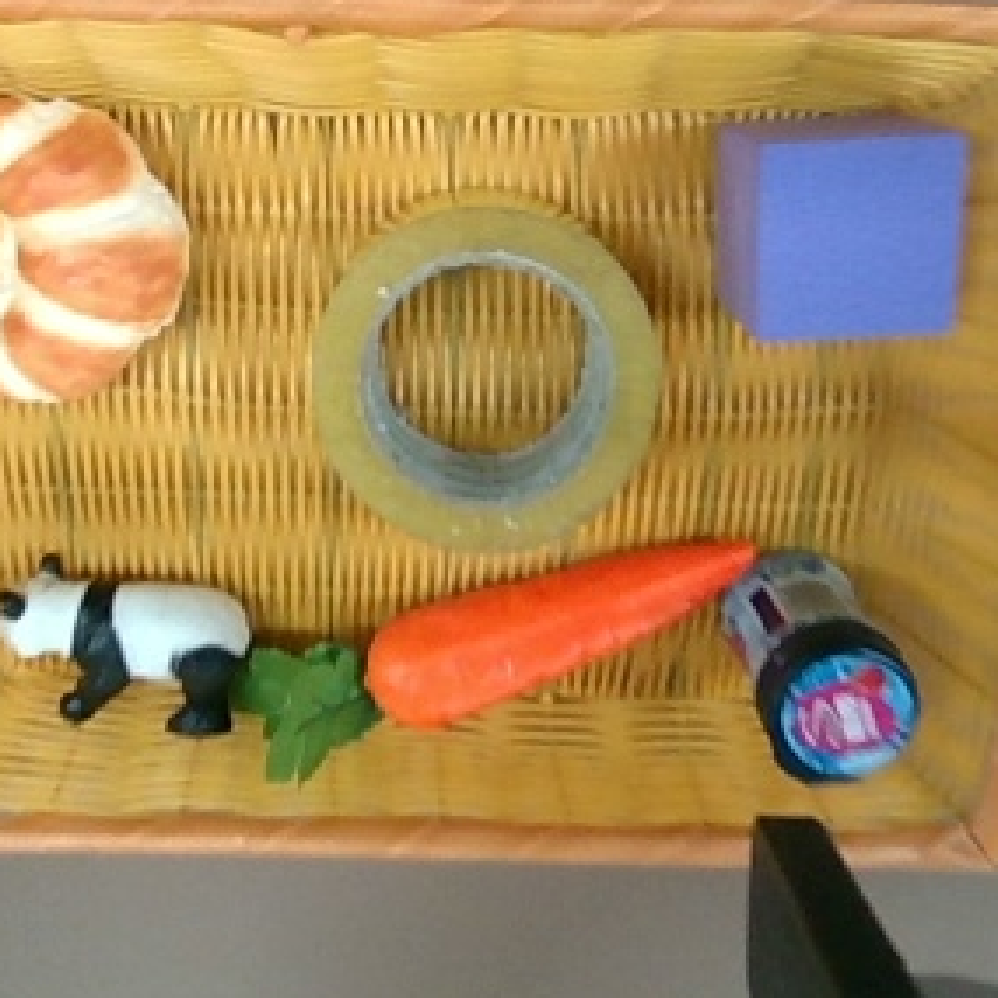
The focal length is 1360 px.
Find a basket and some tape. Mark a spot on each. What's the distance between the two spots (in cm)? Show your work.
Basket: at (295, 113), depth ≈ 45.3 cm
Tape: at (460, 499), depth ≈ 44.2 cm
Offset in the image plane ≈ 13.9 cm
Depth offset = 45.3 - 44.2 = 1.1 cm
Straight-line distance = √(offset in the image plane² + depth offset²) = √(13.9² + 1.1²) = 13.9 cm
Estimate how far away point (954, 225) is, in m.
0.399
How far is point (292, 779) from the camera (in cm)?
46.4
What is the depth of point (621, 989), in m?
0.550
